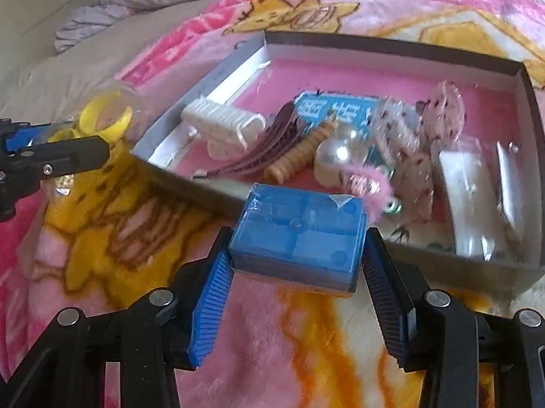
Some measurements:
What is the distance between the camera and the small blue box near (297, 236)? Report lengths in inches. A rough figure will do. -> About 4 in.
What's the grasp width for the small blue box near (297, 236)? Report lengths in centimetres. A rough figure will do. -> About 4 cm.
